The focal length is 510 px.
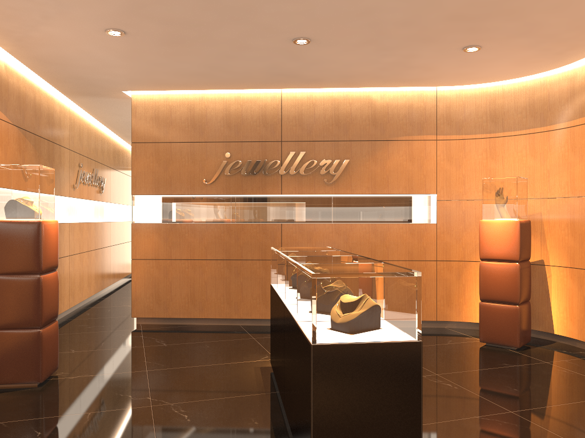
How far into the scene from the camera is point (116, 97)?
7476 mm

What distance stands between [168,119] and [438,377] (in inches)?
193

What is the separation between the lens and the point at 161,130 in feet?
23.6

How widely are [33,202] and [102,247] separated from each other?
18.7 ft

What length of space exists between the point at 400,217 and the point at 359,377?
4.55 m

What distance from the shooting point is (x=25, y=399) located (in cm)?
423

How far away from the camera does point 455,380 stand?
15.5 ft

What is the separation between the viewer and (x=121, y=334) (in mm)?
6613

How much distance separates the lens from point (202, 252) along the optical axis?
282 inches

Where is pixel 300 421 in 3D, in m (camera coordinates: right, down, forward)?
(0.05, 1.21, 3.01)

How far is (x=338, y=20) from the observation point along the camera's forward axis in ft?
15.0

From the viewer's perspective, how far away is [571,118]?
597 centimetres

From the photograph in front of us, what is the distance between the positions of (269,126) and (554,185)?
3.75 metres

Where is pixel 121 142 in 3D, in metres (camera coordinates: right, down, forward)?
(-4.00, -1.80, 11.88)

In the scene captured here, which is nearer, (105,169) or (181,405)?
(181,405)

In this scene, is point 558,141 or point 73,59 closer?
point 73,59

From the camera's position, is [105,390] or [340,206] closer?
[105,390]

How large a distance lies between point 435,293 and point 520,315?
4.45 ft

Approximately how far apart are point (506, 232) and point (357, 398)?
3.89 m

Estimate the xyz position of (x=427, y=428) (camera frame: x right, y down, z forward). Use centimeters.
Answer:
(97, 151, 365)

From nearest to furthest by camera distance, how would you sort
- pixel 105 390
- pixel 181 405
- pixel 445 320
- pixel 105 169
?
pixel 181 405 → pixel 105 390 → pixel 445 320 → pixel 105 169

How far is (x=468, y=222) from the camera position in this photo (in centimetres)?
689

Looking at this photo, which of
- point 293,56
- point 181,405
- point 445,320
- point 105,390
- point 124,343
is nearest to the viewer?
point 181,405
